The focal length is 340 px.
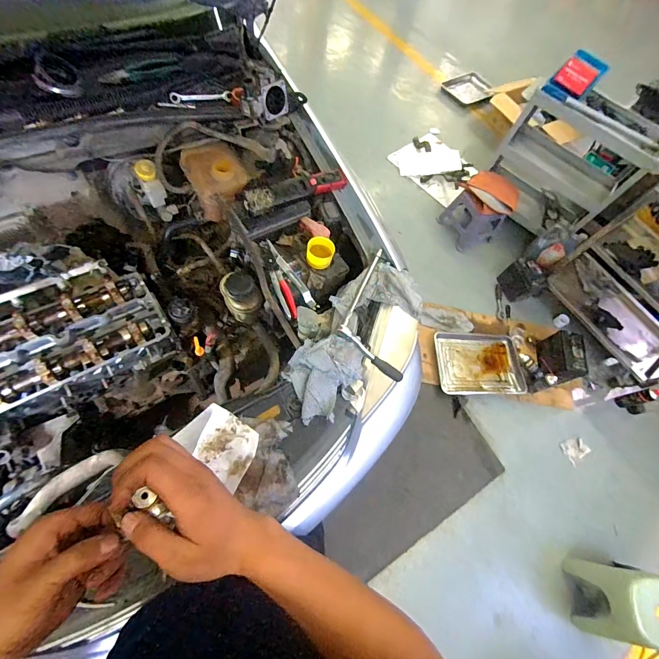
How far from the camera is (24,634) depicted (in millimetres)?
276

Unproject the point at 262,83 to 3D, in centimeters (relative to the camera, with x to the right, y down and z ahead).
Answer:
(-16.8, -61.7, 85.3)

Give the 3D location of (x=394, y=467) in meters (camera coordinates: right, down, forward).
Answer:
(0.301, 0.634, 1.565)

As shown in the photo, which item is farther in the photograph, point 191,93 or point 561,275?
point 561,275

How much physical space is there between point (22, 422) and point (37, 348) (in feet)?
0.617

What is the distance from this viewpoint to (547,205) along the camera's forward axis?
2.292 m

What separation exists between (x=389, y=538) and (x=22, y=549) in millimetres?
1461

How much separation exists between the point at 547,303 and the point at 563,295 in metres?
0.090

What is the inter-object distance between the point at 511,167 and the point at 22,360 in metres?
2.722

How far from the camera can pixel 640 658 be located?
51.61 inches

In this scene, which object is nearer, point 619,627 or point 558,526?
point 619,627

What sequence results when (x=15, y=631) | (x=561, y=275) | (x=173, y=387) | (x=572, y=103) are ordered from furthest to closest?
(x=561, y=275) → (x=572, y=103) → (x=173, y=387) → (x=15, y=631)

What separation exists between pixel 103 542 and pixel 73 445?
75.4cm

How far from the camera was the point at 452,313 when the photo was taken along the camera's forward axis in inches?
74.86

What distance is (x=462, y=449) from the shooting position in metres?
1.612

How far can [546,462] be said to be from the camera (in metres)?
1.672

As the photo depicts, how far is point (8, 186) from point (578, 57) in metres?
2.431

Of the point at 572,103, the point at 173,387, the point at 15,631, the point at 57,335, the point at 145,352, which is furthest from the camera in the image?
the point at 572,103

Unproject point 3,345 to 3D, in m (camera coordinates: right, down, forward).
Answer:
(-0.704, 0.035, 0.734)

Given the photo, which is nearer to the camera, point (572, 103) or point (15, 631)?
point (15, 631)

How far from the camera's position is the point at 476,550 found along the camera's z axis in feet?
4.757

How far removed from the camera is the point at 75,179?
0.911 metres

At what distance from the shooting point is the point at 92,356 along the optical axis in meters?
0.730
